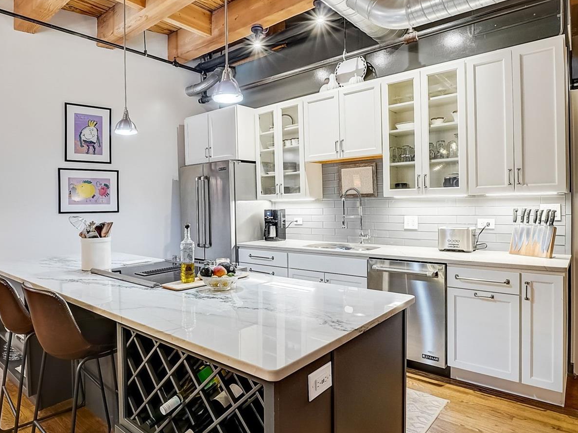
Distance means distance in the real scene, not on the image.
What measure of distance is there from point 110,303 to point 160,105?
12.3ft

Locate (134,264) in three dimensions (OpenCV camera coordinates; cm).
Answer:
(-113, 35, 280)

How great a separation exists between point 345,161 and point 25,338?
3198mm

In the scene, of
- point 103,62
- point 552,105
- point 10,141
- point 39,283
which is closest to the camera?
point 39,283

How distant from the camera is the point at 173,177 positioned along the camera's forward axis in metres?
5.05

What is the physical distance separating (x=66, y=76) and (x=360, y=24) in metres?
3.10

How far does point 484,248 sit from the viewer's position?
3.45 metres

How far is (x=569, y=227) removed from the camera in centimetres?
315

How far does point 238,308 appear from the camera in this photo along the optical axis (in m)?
1.69

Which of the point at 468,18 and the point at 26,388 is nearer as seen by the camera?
the point at 26,388

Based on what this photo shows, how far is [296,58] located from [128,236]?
2.87 m

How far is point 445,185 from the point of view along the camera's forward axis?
11.2 feet

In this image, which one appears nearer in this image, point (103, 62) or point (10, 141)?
point (10, 141)

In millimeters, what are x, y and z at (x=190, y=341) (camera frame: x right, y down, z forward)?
(-322, 405, 1267)

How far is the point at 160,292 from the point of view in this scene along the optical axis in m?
1.98

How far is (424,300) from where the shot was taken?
3.14 meters

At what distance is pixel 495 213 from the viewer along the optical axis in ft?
11.3

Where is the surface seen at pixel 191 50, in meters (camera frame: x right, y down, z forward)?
(-1.21, -2.05, 4.71)

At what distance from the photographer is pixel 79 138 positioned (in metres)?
4.13

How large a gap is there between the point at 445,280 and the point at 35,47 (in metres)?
4.45

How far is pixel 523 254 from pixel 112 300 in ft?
9.46

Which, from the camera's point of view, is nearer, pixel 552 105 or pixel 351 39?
pixel 552 105

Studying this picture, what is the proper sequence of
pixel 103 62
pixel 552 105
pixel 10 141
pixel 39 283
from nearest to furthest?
pixel 39 283
pixel 552 105
pixel 10 141
pixel 103 62
